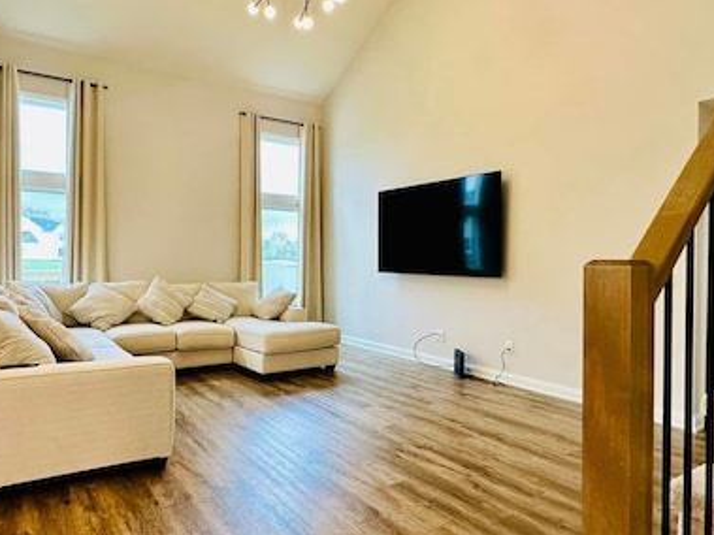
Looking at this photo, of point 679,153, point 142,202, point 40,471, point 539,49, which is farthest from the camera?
point 142,202

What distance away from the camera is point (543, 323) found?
15.6 ft

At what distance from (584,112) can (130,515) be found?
14.4ft

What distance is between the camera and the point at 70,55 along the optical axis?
5658mm

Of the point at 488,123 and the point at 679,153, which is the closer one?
the point at 679,153

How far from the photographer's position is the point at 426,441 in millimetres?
3419

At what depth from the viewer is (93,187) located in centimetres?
566

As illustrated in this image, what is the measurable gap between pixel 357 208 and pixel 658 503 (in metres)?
4.94

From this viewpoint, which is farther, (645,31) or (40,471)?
(645,31)

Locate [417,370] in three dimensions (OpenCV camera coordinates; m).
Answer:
(0.60, 1.09, 5.51)

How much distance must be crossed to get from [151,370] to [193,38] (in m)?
4.72

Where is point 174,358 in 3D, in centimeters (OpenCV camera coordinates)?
(-186, 92, 499)

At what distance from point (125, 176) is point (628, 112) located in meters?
5.23

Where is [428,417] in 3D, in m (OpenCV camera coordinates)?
(0.51, 1.13, 3.94)

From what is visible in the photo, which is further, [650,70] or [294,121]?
[294,121]

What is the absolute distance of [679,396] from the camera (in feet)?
12.9

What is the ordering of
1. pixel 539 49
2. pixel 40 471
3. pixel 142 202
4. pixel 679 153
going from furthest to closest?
1. pixel 142 202
2. pixel 539 49
3. pixel 679 153
4. pixel 40 471

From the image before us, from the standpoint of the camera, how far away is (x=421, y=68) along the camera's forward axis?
5981 mm

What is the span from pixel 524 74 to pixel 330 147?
3.22 metres

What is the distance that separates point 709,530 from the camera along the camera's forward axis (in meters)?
1.32

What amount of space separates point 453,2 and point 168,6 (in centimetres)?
311

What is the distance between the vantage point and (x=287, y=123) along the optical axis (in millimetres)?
7344

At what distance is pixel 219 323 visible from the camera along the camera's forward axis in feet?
18.6
